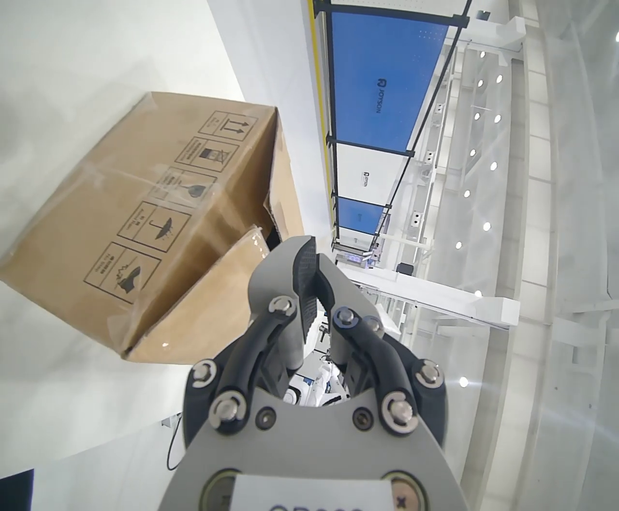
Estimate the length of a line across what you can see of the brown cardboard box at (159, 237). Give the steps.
True size ≈ 22.8 cm
Opposite edges: (95, 339), (244, 103)
Size in pixels = √((244 - 95)² + (339 - 103)²) = 279 px
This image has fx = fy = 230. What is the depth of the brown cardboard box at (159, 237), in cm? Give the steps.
Depth = focal length · true size / size in pixels = 230 · 22.8 / 279 = 18.8 cm
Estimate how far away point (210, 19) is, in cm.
29.0
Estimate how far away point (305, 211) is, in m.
3.19
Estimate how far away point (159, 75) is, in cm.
25.5
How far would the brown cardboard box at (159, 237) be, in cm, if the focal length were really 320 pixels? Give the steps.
Depth = focal length · true size / size in pixels = 320 · 22.8 / 279 = 26.2 cm
